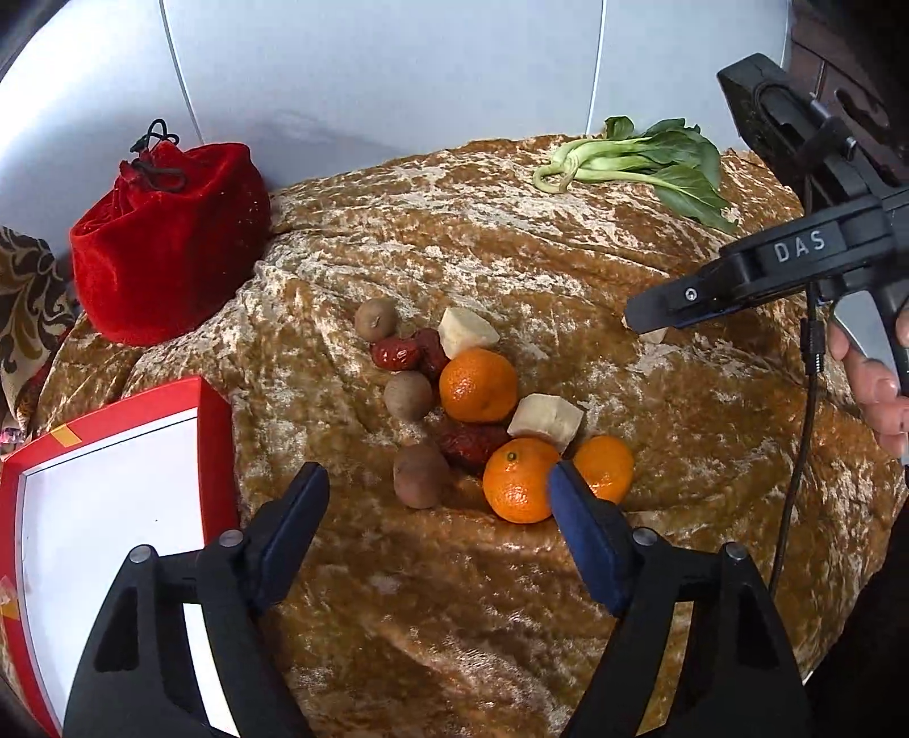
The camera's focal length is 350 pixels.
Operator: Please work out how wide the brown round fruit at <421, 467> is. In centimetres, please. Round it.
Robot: 2 cm
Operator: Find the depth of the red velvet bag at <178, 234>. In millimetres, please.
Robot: 147 mm
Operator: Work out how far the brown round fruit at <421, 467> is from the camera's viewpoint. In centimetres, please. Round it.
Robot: 14 cm
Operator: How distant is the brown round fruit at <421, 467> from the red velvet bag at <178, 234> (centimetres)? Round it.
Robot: 18 cm
